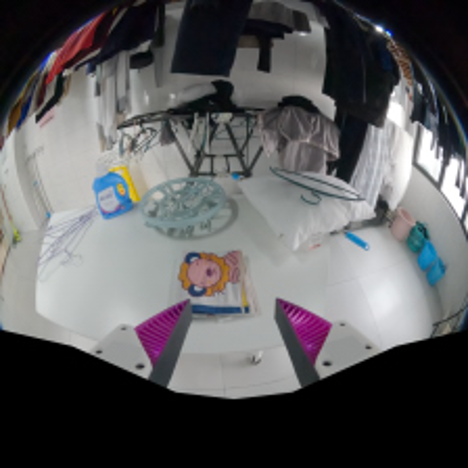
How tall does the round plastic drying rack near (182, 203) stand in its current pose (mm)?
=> 73
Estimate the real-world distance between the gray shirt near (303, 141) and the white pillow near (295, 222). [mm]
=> 765
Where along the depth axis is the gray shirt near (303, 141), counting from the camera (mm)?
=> 970
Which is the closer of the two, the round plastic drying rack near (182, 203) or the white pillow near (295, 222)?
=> white pillow
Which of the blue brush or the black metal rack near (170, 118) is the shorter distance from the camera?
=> blue brush
